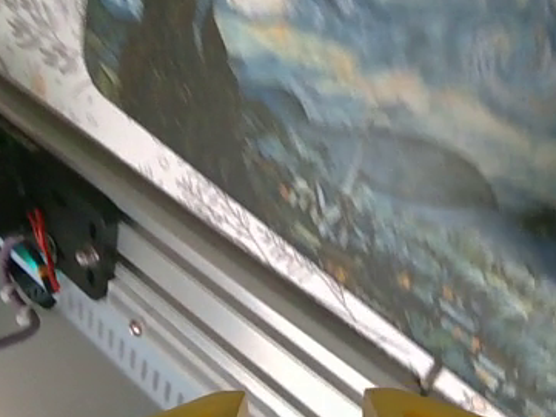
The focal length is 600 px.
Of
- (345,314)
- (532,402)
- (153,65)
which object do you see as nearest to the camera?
(532,402)

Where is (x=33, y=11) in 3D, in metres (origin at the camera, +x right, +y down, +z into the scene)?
(-0.135, -0.109, 0.331)

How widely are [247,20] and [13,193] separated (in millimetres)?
281

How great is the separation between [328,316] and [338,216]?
13.0cm

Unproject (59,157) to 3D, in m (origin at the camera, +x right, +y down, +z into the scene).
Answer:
(-0.130, -0.030, 0.361)

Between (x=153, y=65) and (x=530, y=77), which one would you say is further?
(x=153, y=65)

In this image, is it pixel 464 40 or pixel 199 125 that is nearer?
pixel 464 40

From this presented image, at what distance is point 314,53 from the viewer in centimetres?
12.7

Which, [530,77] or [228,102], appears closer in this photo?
[530,77]

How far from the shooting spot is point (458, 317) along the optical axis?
0.13 meters

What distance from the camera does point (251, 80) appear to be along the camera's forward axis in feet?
0.46

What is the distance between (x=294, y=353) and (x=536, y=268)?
18.0 centimetres

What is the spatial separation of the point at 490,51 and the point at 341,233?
54 mm

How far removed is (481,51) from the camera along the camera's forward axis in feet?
0.34

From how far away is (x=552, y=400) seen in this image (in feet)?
0.39

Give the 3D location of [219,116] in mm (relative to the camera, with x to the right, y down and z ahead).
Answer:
(-15, -24, 153)

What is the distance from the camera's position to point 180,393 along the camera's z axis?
0.35 meters

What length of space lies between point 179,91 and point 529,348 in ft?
0.34

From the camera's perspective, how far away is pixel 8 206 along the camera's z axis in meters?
0.37

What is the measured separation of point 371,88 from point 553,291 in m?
0.05

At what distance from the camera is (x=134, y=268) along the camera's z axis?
0.35 meters

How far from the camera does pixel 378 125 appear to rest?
12.3 cm

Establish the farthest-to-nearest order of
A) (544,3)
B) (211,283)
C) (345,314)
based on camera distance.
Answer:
(211,283), (345,314), (544,3)
